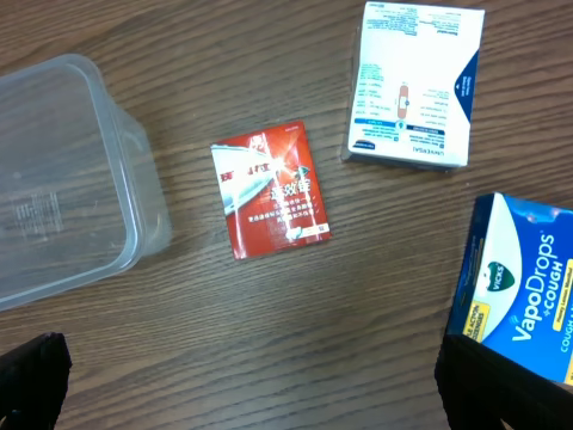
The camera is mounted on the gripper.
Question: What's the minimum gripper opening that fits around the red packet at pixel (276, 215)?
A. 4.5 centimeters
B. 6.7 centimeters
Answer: B

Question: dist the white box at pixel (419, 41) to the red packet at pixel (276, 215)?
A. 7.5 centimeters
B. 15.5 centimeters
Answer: B

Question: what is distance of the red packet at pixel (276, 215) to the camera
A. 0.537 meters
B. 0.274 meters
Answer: B

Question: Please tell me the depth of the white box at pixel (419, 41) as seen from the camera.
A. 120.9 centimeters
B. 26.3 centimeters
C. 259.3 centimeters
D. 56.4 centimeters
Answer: B

